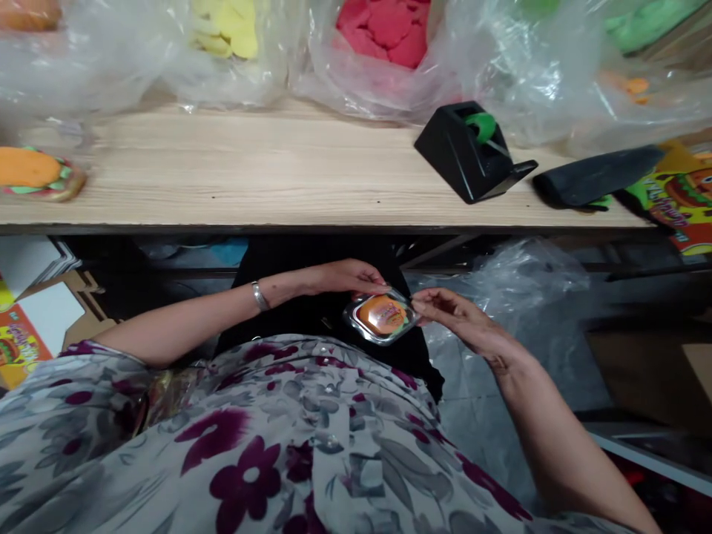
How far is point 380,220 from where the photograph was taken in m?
0.296

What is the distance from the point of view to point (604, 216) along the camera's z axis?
1.219 feet

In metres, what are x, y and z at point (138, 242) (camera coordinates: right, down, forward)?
(-0.724, -0.106, 0.685)

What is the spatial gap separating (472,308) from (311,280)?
0.206 metres

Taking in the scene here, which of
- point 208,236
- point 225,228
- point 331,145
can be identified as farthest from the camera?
point 208,236

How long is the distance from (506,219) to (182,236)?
3.138 ft

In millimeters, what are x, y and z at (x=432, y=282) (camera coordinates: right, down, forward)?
(264, 72, 861)

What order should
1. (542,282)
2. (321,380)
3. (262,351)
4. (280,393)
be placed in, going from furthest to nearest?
1. (542,282)
2. (262,351)
3. (321,380)
4. (280,393)

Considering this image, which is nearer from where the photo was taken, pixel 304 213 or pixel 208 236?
pixel 304 213

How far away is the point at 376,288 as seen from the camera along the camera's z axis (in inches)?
12.44

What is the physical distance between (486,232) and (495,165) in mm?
124

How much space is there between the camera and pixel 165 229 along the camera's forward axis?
24.8cm

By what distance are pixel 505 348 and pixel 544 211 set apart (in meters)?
0.255

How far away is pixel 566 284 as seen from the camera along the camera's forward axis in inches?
41.25

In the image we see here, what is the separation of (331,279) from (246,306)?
0.107 meters

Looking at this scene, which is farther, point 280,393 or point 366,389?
point 366,389

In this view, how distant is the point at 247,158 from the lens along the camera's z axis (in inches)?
11.45

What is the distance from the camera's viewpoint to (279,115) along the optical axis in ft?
1.062

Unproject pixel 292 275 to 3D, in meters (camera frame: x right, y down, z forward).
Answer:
(-0.077, 0.014, 0.269)

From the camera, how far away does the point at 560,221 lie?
0.355 m

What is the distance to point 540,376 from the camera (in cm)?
27.5

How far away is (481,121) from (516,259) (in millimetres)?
762
